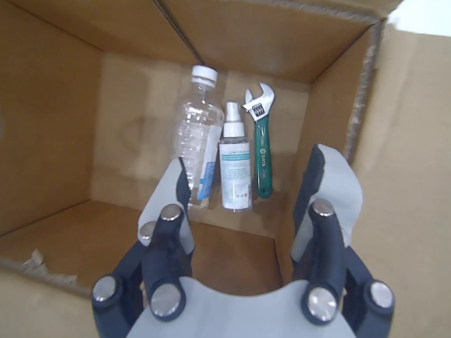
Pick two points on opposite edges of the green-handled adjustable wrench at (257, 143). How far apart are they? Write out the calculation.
Real size: about 12.8 cm
Edge pixels: (257, 190), (258, 96)
Size in the image = sqrt((258 - 257)^2 + (190 - 96)^2) = 94 px
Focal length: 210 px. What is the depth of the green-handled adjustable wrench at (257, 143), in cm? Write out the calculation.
Depth = focal length * real size / size in the image = 210 * 12.8 / 94 = 28.6 cm
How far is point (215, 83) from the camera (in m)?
0.27
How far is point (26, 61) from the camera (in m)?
0.19
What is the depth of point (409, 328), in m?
0.13
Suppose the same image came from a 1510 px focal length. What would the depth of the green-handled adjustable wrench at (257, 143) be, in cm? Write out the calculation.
Depth = focal length * real size / size in the image = 1510 * 12.8 / 94 = 205.6 cm
